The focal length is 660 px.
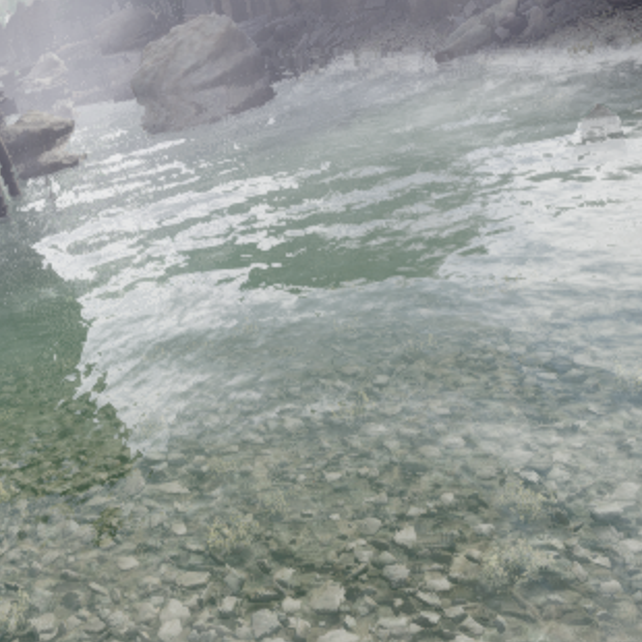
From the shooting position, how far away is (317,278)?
983cm

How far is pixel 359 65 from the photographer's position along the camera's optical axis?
26.8 metres

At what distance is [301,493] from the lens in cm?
531

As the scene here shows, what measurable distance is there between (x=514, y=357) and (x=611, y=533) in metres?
2.48

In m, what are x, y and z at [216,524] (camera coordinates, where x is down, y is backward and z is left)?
(1.61, -4.98, 0.83)

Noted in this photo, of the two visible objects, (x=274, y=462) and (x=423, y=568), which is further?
(x=274, y=462)

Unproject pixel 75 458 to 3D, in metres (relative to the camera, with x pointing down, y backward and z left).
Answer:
(1.39, -6.26, 2.49)

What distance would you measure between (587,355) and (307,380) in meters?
2.60

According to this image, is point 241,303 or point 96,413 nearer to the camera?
point 96,413

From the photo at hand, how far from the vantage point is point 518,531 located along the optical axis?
4.64m

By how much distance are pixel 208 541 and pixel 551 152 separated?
10.3 meters

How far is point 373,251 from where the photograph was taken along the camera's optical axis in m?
10.4

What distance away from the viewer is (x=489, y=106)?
16.8 metres

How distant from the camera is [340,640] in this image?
12.7 ft

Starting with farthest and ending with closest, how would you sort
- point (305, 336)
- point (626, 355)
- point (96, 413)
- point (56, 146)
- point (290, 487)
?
point (56, 146), point (305, 336), point (96, 413), point (626, 355), point (290, 487)

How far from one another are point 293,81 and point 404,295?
22.6 m

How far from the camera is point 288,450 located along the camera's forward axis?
5.92 meters

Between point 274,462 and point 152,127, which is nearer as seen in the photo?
point 274,462

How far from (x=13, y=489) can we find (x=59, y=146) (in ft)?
85.6

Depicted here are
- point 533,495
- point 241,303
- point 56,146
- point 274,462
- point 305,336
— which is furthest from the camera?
point 56,146

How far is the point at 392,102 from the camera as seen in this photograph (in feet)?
66.4

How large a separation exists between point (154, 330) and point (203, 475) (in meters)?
3.78

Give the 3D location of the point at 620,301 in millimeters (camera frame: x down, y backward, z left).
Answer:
(-124, -7520, -2938)
